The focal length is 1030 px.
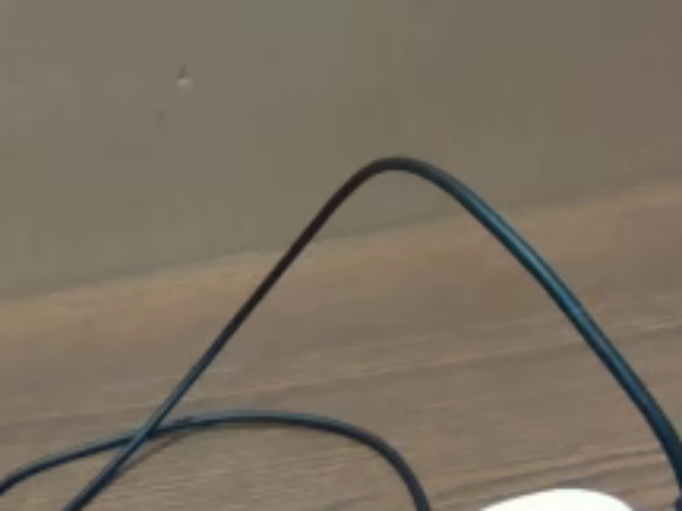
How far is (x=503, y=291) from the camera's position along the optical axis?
0.550m

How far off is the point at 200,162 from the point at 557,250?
206 mm

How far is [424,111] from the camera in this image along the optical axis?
2.031 feet

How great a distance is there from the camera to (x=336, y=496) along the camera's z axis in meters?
0.408

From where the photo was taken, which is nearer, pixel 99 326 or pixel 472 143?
pixel 99 326

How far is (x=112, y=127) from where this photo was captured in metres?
0.592

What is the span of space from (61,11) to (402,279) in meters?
0.241

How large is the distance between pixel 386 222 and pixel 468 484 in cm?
25.9

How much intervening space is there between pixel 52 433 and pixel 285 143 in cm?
23.2

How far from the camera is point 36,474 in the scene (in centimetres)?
44.0

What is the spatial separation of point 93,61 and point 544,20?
0.255 m

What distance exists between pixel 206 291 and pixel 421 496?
0.231 metres

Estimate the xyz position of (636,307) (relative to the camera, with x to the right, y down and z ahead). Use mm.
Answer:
(136, 25, 519)

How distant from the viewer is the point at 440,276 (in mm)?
573

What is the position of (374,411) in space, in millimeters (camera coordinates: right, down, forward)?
(13, 69, 460)

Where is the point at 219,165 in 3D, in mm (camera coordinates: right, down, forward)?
(-74, -53, 611)

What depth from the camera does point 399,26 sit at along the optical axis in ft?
1.960

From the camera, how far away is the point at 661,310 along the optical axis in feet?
1.684

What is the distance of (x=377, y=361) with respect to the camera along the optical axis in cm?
50.1
